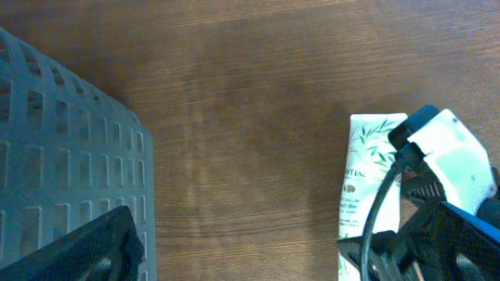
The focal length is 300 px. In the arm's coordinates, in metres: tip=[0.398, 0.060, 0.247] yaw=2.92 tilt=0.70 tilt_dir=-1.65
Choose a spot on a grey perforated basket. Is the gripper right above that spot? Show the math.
Grey perforated basket: at (71, 142)
Spot straight below the gripper: (311, 197)
Error right in the image ≈ -0.167 m
Error up in the image ≈ 0.041 m
Image right, in the arm's axes = (cos(yaw), sin(yaw)) = (cos(2.92), sin(2.92)) = (-0.976, 0.220)
Image up, in the arm's axes = (-sin(yaw), cos(yaw)) = (-0.220, -0.976)
Move = error right × image right + error up × image up = -0.167 × (-0.976, 0.220) + 0.041 × (-0.220, -0.976) = (0.154, -0.077) m
New position = tip + move = (0.398, 0.060) + (0.154, -0.077) = (0.552, -0.017) m
Distance to move = √(0.154² + (-0.077)²) = 0.172 m
Lined up (within 0.02 m)? 0.172 ≥ 0.02, so no
